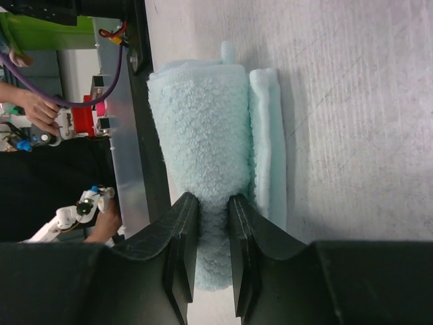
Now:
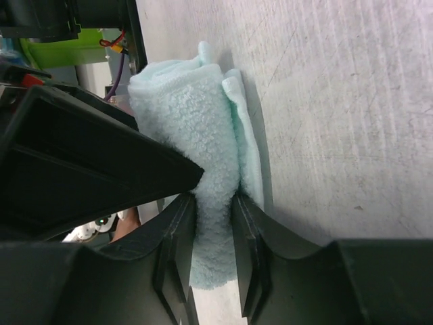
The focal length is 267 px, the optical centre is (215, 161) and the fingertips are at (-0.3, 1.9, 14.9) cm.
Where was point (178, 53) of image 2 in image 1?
[198, 54]
